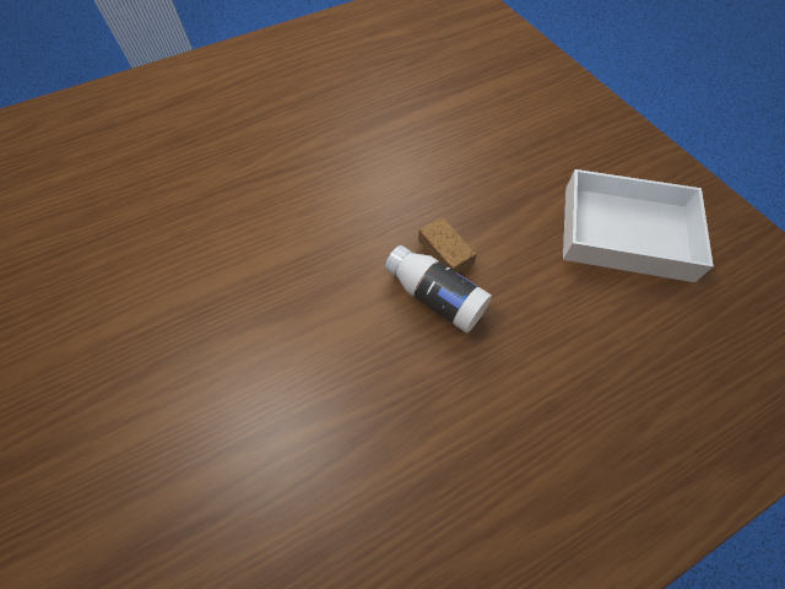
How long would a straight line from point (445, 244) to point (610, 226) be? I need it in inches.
approximately 7.6 inches
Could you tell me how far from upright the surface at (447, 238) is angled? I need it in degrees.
approximately 90 degrees
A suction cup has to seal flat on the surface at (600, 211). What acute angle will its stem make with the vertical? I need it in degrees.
approximately 0 degrees
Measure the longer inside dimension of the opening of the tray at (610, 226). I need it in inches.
approximately 5.1 inches
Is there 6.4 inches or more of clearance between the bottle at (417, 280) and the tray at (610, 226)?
no
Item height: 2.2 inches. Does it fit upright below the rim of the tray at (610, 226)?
no
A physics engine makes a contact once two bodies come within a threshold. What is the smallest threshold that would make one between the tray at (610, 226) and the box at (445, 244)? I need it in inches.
approximately 3.8 inches
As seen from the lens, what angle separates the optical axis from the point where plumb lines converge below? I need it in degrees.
approximately 29 degrees
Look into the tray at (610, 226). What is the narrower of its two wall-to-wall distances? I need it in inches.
approximately 3.9 inches
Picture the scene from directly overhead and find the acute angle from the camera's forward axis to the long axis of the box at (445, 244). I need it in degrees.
approximately 32 degrees
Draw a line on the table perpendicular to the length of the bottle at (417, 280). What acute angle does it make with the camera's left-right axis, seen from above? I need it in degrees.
approximately 50 degrees
